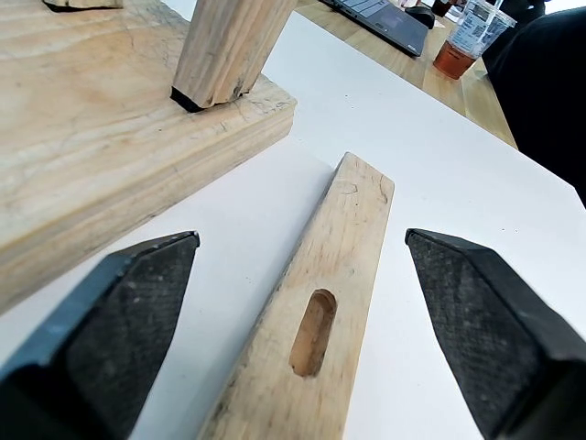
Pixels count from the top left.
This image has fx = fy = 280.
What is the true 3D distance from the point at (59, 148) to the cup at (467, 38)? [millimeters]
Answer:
605 mm.
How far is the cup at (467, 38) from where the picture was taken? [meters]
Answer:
0.472 m.
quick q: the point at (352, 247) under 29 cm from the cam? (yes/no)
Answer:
Yes.
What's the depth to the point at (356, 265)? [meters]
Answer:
0.126 m.
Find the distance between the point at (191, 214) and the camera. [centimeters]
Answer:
13.5 cm.
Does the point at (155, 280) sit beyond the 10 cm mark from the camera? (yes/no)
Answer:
No.
